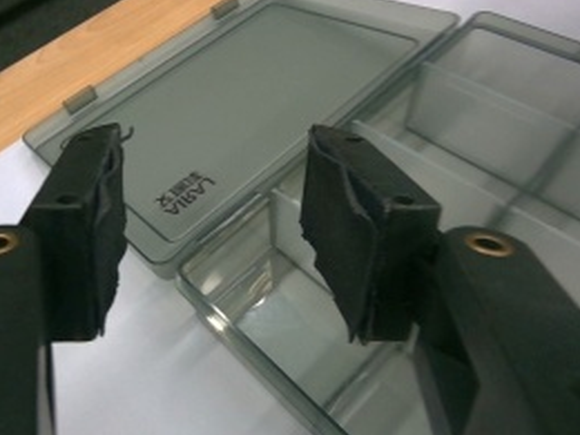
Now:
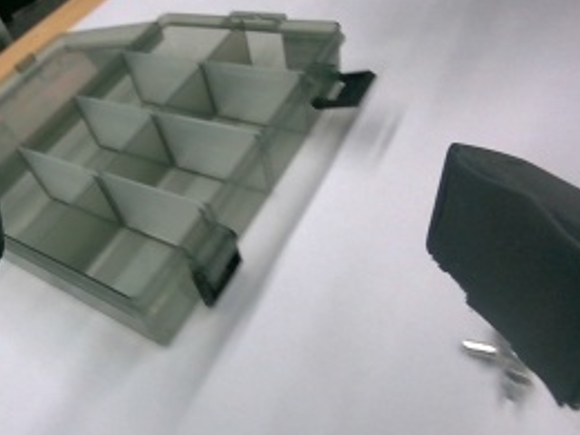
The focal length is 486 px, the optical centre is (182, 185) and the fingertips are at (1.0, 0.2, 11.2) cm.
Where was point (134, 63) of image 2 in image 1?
[430, 81]
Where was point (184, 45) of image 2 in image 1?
[506, 72]
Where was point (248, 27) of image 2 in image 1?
out of view
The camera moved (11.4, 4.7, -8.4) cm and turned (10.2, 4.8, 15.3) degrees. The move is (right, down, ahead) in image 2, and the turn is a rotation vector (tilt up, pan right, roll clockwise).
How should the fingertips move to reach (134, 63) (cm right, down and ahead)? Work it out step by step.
Match in image 1: (430, 81)
Lens distortion: small
With the camera's turn undone = (430, 81) rotated by (-10.2, -4.8, -15.3) degrees = (352, 118)
Shift in x = 352 - 134 = 218 px
Pixels from centre = 352 - 182 = 170 px
Depth = (focal length × move right - pixels from centre × move ahead) / shift = (486 × 11.4 - 170 × (-8.4)) / 218 = (5540.4 - (-1428)) / 218 = 6968.4 / 218 = 32.0 cm
Right of the camera = (x - centre x) × depth / focal length = (134 - 182) × 32.0 / 486 = -3.2 cm
Down from the camera = (y - centre y) × depth / focal length = (63 - 185) × 32.0 / 486 = -8.0 cm
From the fingertips = (right, down, depth) - fingertips = (-3.2, -8.0, 32.0) - (1.0, 0.2, 11.2) = (-4.2, -8.2, 20.8) cm
Between the fingers? no
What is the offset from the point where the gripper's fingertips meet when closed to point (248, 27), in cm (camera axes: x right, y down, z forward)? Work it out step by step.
Match in image 1: out of view, so can't triangulate
Depth by eye ≈ 30.7 cm
Right of the camera = (x - centre x) × depth / focal length = (248 - 182) × 30.7 / 486 = 4.2 cm
Down from the camera = (y - centre y) × depth / focal length = (27 - 185) × 30.7 / 486 = -10.0 cm
From the fingertips = (right, down, depth) - fingertips = (4.2, -10.0, 30.7) - (1.0, 0.2, 11.2) = (3.2, -10.2, 19.5) cm
Between the fingers? no
